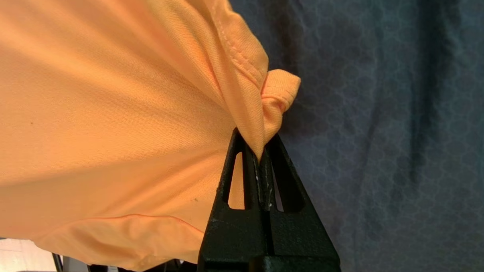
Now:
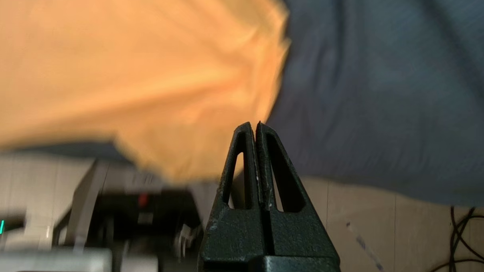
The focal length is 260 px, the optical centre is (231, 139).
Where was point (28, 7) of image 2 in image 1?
out of view
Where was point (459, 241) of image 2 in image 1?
out of view
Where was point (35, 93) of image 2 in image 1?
out of view
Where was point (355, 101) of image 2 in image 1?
[422, 216]
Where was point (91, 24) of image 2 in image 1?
out of view
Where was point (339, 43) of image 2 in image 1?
[394, 93]
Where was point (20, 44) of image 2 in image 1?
out of view
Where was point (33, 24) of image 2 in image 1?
out of view
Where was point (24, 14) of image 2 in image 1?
out of view
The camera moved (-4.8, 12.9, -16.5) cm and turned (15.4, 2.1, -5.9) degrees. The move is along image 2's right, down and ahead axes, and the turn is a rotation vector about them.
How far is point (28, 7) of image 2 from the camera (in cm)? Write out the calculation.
Same point in image 1: out of view, so can't triangulate
Depth by eye: about 35.4 cm
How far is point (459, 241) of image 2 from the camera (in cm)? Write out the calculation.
Same point in image 1: out of view, so can't triangulate
Depth by eye: about 75.4 cm
